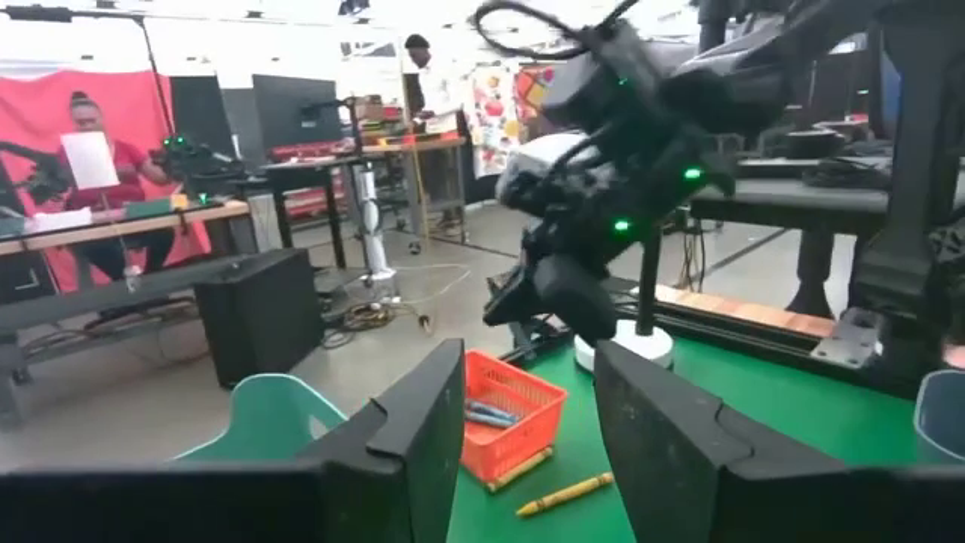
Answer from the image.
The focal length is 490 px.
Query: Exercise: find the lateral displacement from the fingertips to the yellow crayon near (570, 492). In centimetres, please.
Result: From here, 6.1cm to the right.
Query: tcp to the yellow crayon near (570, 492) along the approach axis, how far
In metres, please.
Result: Approx. 0.231m.
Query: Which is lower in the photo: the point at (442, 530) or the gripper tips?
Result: In the photo, the point at (442, 530) appears lower than the gripper tips.
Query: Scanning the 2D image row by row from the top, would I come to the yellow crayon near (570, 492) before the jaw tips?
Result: No.
